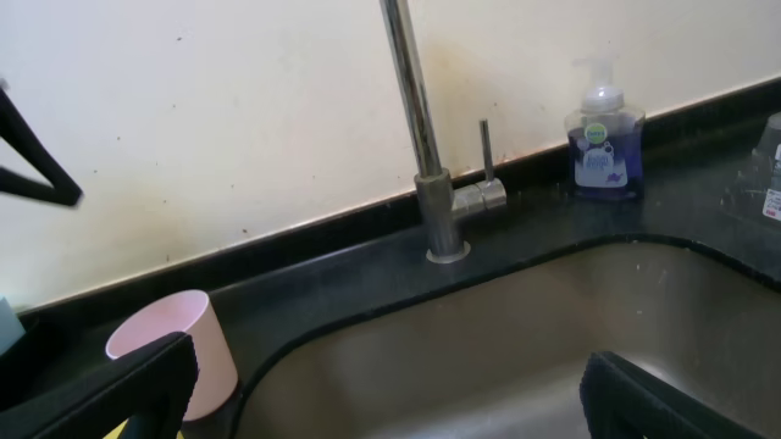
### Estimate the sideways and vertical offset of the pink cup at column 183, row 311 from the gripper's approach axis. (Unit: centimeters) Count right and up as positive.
-17.7, -15.2

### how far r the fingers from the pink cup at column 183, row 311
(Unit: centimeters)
29.7

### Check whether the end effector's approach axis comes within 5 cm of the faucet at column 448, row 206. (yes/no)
no

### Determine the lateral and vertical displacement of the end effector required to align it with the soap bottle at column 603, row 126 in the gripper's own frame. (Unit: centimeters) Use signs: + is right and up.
22.9, -3.9

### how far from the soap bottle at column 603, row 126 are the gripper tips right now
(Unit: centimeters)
43.4

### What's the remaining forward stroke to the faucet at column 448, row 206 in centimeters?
28.6

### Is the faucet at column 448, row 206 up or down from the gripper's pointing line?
down

